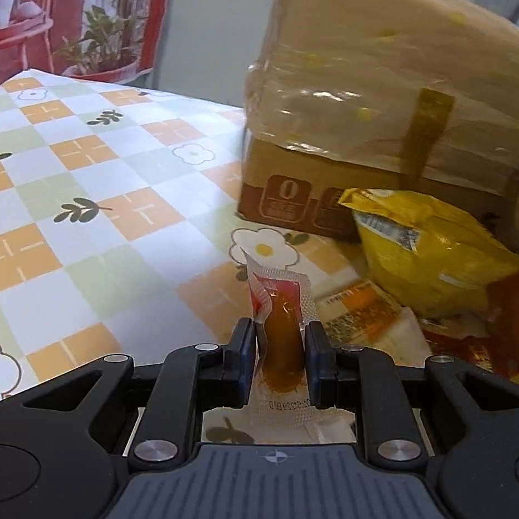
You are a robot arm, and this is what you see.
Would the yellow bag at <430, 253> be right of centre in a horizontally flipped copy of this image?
No
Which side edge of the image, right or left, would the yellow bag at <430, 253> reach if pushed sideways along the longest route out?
Left
